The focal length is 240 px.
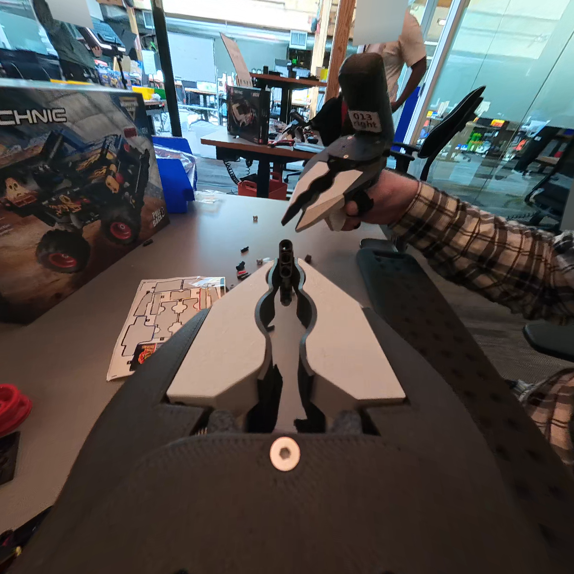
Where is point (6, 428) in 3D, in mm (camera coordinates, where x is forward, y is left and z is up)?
(170, 198, -100)

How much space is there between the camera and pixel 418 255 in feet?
4.486

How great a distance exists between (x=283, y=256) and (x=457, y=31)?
455.5 cm

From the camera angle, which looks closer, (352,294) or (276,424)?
(276,424)

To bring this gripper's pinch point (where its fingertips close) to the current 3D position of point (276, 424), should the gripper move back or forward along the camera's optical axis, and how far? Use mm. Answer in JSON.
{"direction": "forward", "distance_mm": 43}

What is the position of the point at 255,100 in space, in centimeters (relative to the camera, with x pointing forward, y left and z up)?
(136.0, 17.8, 105.3)

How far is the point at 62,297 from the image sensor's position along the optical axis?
27.3 cm

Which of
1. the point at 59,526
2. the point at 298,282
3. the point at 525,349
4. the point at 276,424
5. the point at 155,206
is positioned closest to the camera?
the point at 59,526

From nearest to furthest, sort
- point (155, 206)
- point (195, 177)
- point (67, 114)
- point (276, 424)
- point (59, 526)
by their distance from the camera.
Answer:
point (59, 526) → point (276, 424) → point (67, 114) → point (155, 206) → point (195, 177)

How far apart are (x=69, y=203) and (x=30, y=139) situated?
6.1 centimetres

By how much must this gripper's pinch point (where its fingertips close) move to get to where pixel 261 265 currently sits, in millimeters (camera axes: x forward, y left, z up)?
(221, 39, 19)

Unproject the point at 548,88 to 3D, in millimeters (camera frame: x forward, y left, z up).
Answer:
(2611, -2837, 2153)

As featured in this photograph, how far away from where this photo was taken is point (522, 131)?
3.112 meters

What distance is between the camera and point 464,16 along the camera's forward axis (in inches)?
109.65

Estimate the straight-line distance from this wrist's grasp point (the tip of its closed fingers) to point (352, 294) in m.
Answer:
0.207

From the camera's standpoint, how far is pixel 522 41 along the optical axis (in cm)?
262.1

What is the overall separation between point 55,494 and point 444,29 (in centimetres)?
470.1

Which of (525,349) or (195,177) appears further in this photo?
(525,349)

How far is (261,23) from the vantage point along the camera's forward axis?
4.691 meters

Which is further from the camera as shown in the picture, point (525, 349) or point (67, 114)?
point (525, 349)

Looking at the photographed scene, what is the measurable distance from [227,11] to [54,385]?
22.516 ft

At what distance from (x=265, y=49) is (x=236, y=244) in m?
6.277

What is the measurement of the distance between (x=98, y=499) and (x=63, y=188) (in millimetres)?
318

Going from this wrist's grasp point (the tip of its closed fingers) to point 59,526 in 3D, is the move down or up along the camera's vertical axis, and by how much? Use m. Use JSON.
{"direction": "down", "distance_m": 0.058}

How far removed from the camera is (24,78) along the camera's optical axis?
2.432 meters

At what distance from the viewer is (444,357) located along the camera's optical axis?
24.0 cm

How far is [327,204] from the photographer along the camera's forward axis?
271mm
